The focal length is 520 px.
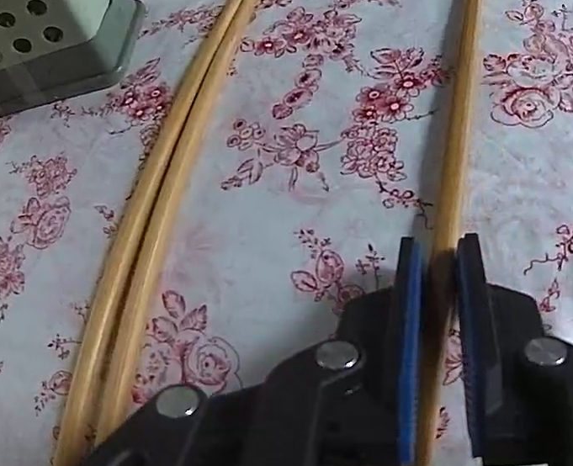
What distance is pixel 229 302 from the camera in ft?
0.47

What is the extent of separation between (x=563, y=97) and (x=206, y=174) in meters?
0.12

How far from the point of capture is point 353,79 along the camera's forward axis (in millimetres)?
172

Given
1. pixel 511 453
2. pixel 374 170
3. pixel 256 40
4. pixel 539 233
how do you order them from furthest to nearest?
pixel 256 40 > pixel 374 170 > pixel 539 233 > pixel 511 453

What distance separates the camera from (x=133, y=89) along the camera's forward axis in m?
0.20

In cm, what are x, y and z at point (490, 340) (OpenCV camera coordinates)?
(3.4, 2.0, 8.5)

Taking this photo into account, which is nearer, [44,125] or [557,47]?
[557,47]

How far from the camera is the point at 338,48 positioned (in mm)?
181

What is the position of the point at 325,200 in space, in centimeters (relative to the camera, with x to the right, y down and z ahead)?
(1.1, -0.9, 15.0)

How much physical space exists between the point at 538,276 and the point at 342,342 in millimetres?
62

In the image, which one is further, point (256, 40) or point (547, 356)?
point (256, 40)

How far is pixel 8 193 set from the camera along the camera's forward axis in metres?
0.19

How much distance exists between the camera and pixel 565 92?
14.5 cm

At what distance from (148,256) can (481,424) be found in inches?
4.22

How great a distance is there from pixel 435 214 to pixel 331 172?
0.04 meters

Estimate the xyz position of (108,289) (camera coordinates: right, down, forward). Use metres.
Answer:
(-0.054, 0.018, 0.149)

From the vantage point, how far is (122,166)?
0.18 meters

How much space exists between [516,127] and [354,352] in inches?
3.81

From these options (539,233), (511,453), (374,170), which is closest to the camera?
(511,453)

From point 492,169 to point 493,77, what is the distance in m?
0.04

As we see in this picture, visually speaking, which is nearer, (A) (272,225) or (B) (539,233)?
(B) (539,233)

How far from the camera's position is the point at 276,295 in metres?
0.14

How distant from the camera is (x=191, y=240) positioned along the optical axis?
15.6 centimetres
